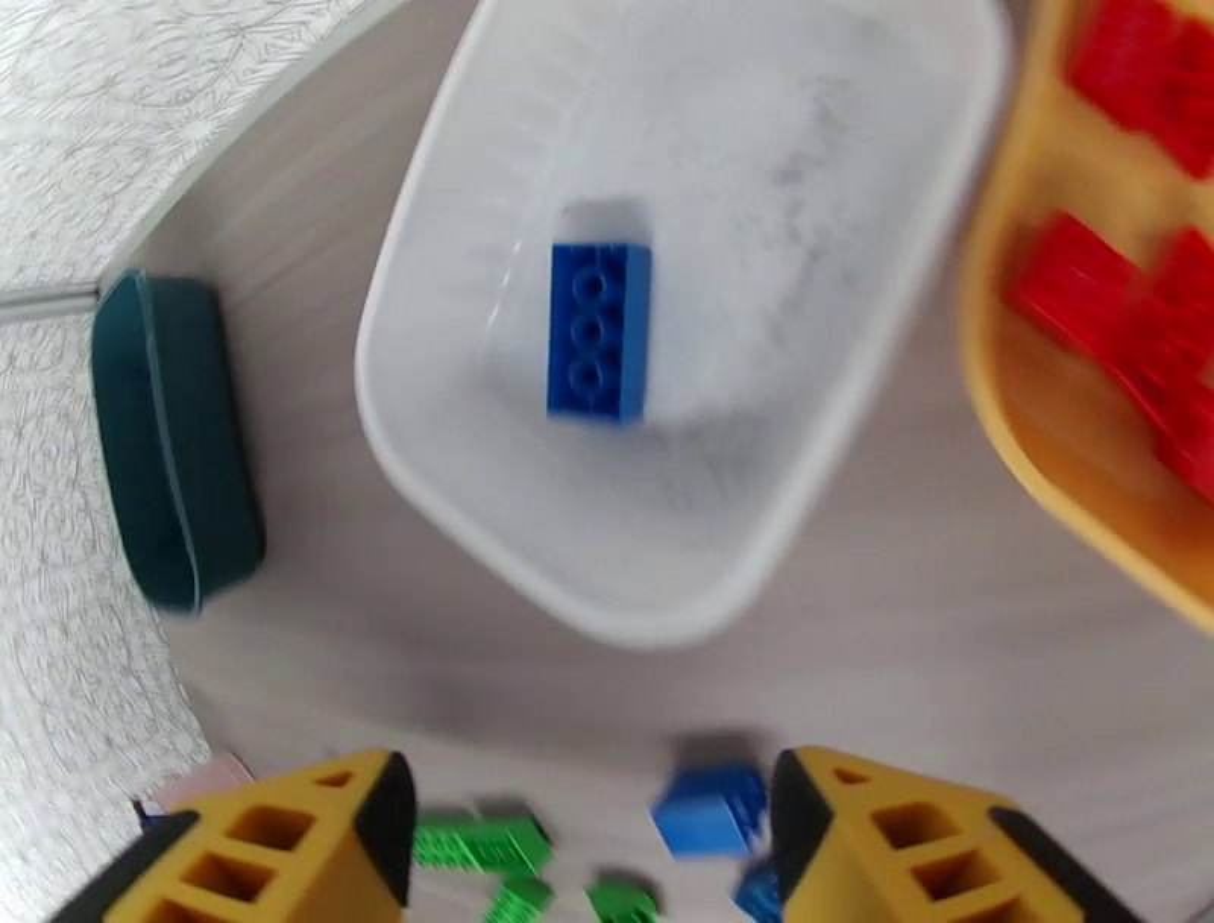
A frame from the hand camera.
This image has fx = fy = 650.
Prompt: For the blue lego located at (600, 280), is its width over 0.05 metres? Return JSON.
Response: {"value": false}

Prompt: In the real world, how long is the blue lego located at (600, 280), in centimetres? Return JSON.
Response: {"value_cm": 6.2}

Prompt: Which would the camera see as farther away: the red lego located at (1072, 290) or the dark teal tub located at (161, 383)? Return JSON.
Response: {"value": "dark teal tub"}

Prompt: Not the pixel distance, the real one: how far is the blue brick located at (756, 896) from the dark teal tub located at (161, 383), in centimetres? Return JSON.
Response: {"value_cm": 43.2}

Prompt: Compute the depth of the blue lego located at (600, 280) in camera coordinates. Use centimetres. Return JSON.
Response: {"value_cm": 22.0}

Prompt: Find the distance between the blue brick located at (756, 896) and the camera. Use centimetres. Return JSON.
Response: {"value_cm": 24.6}

